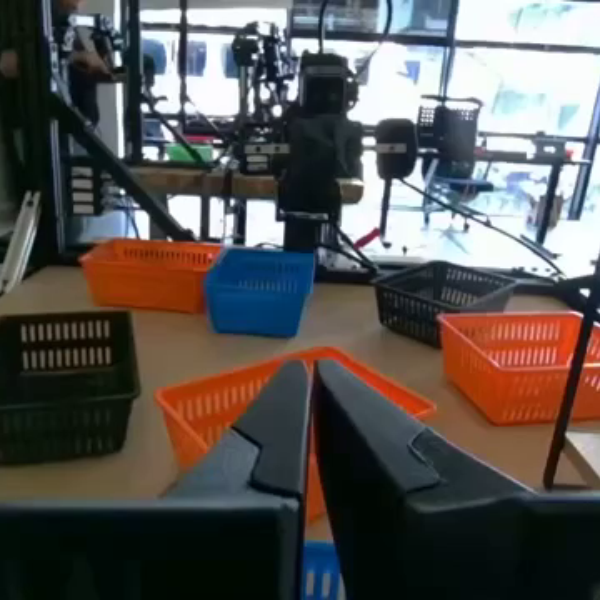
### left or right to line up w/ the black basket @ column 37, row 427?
left

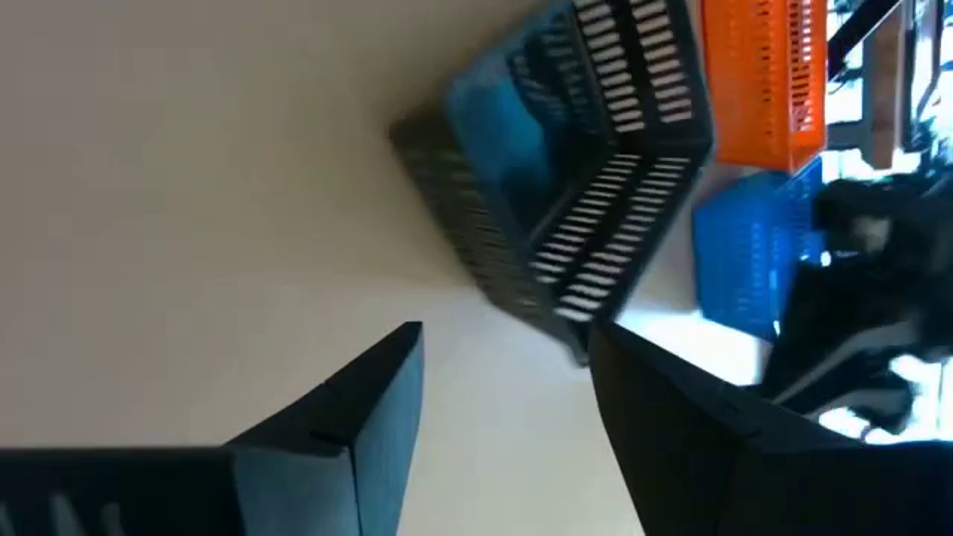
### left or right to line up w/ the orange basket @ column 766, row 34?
right

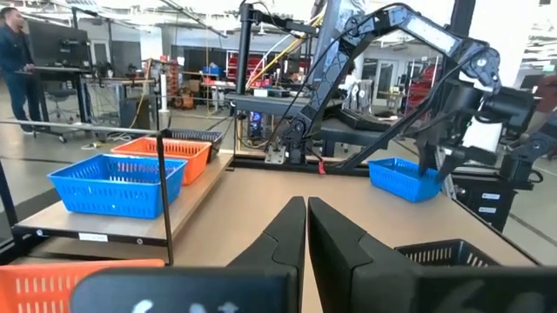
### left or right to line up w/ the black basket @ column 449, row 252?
right

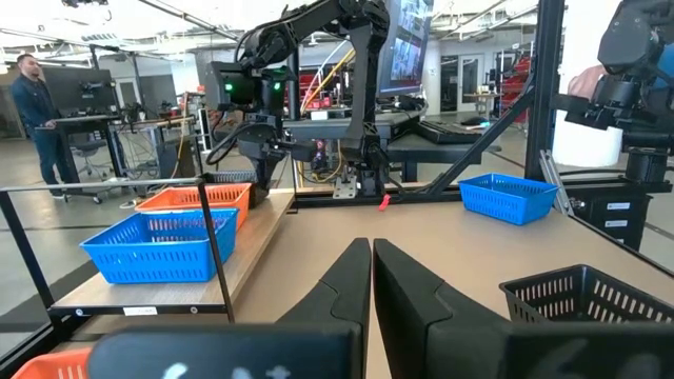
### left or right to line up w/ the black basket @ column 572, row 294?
right

